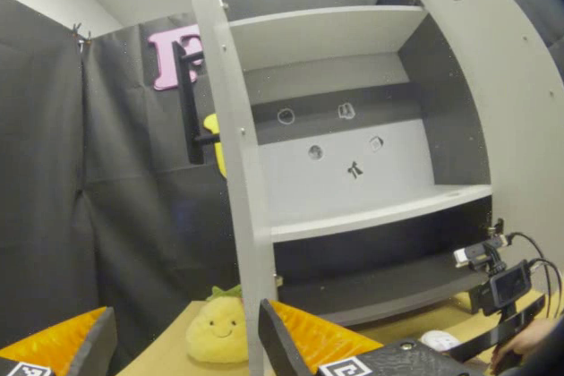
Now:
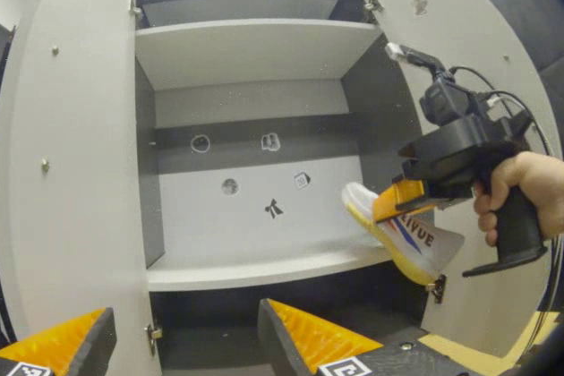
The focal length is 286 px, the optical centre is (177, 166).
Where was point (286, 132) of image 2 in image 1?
[358, 101]
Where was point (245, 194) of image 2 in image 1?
[329, 158]
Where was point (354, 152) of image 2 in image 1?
[418, 116]
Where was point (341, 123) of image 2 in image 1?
[404, 91]
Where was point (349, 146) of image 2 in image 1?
[413, 111]
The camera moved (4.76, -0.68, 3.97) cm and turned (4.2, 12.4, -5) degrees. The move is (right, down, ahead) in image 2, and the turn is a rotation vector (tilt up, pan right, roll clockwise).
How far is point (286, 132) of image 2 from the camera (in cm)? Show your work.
Same point in image 1: (358, 101)
Lens distortion: too large to triangulate
Depth by eye ≈ 30.7 cm
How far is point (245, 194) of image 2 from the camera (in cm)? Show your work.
Same point in image 1: (329, 158)
Lens distortion: too large to triangulate
Depth by eye ≈ 30.7 cm
